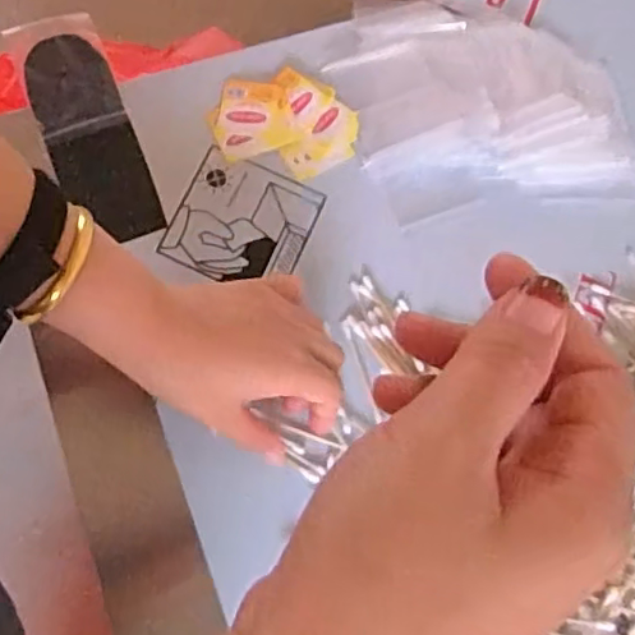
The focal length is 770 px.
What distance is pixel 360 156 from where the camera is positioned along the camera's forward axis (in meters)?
0.554

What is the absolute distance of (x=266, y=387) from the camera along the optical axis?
0.417m

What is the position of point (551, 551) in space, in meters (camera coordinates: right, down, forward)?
(0.048, 0.049, 0.180)

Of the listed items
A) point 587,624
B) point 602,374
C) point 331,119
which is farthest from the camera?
point 331,119

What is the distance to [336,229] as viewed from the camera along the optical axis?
1.773 ft

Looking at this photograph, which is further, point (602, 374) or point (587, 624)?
point (587, 624)

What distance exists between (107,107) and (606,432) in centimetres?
42.3

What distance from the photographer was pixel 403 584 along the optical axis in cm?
16.6

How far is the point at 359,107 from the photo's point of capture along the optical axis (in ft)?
1.850

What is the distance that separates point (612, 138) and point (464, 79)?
0.114m

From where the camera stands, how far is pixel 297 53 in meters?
0.570

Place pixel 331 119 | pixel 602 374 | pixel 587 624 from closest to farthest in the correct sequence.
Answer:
pixel 602 374 → pixel 587 624 → pixel 331 119

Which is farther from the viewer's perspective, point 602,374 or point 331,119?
point 331,119

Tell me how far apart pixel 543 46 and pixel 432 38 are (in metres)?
0.086

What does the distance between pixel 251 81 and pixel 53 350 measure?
240 millimetres

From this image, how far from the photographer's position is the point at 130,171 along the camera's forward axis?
516 mm

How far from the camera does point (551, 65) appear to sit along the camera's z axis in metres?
0.594

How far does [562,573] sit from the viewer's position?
0.181 meters

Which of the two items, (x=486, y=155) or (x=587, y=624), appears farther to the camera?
(x=486, y=155)

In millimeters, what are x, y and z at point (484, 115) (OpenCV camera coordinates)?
(116, -147, 572)

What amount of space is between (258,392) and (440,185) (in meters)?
0.221

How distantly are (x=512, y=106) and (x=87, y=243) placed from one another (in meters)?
0.348

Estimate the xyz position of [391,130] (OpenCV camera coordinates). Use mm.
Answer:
(50, -135, 560)
